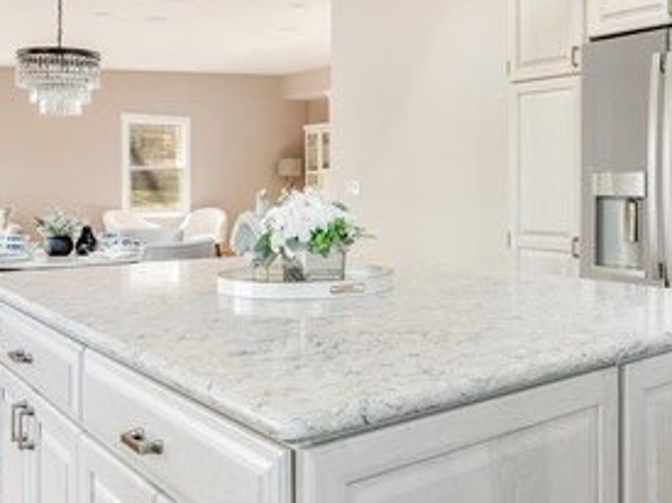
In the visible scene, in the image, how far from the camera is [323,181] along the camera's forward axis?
35.8ft

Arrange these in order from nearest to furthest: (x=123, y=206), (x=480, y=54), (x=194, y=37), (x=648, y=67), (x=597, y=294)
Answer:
(x=597, y=294)
(x=648, y=67)
(x=480, y=54)
(x=194, y=37)
(x=123, y=206)

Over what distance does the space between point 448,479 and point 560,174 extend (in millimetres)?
2847

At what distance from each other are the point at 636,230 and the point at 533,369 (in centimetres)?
222

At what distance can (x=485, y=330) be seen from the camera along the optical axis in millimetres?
1456

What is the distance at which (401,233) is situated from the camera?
5.58 m

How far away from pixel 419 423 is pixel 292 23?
266 inches

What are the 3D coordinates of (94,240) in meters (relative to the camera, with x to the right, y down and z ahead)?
(-1.54, -0.08, 5.70)

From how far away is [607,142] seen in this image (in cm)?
331

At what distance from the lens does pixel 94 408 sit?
1586 mm

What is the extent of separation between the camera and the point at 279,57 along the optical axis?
9703mm

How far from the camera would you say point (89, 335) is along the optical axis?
1558 millimetres

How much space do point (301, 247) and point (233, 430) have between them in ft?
2.69

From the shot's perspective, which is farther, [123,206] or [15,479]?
[123,206]

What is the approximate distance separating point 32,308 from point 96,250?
3878 mm

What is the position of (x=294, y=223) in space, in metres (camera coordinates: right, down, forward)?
(-0.09, -0.06, 1.88)

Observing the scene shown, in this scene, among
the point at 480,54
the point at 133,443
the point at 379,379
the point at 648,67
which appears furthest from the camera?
the point at 480,54

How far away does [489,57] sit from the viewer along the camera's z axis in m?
4.73

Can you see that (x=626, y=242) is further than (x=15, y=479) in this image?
Yes

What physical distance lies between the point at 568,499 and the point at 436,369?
34cm

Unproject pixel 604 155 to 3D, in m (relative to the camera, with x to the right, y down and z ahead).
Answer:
(1.12, -0.40, 3.32)

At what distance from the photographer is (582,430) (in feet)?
4.29

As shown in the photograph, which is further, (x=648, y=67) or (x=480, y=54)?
(x=480, y=54)
